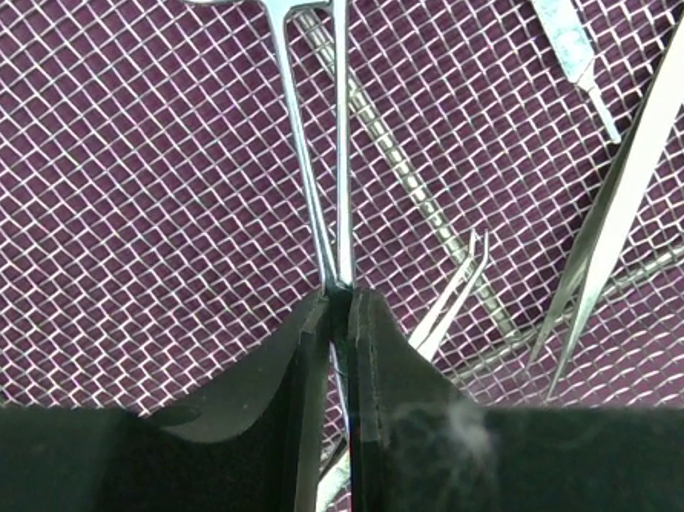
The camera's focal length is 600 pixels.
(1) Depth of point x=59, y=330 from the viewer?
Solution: 18.7 cm.
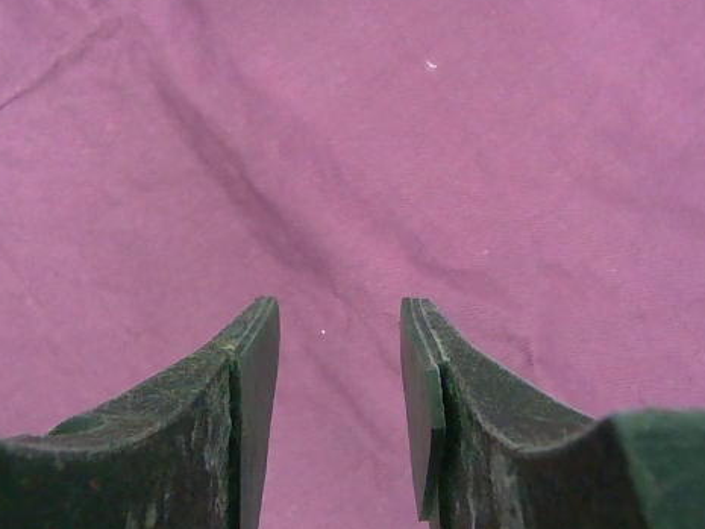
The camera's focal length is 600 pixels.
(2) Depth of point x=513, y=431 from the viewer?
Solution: 7.0 cm.
